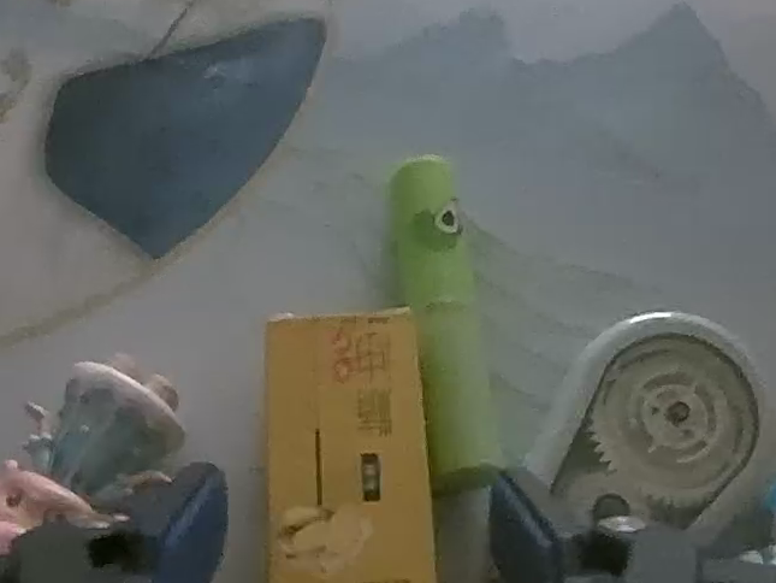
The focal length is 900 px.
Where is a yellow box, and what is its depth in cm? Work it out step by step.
Location: (353, 534)
Opposite edges: (268, 502), (430, 493)
Size in pixels = √((430 − 268)² + (502 − 493)²) = 162 px
Real size ≈ 2.9 cm
Depth = focal length × real size ÷ size in pixels = 900 × 2.9 ÷ 162 = 16.1 cm
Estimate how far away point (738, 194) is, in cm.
23.2
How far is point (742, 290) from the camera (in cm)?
21.7
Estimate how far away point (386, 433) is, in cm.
16.6
